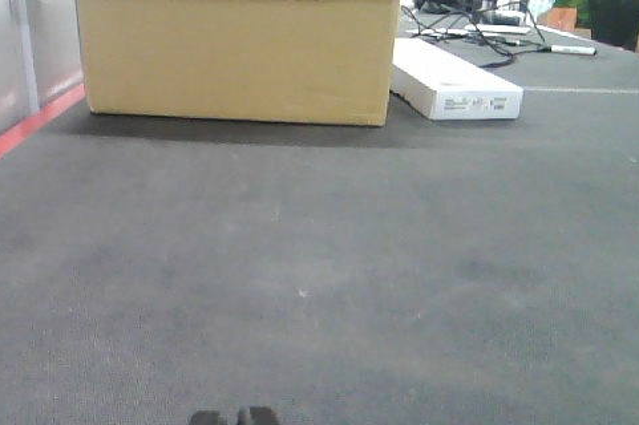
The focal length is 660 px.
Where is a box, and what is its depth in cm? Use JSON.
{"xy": [274, 60], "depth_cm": 95.7}
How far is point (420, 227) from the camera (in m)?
0.635
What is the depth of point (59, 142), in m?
0.890
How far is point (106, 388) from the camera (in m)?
0.399
